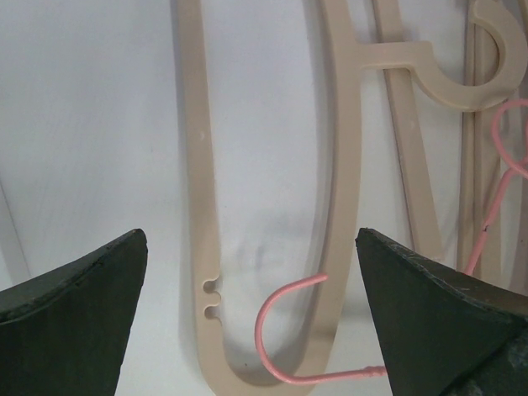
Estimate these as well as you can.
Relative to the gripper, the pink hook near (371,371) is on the right.
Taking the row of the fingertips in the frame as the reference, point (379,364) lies below it.
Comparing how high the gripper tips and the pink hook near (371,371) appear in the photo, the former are higher.
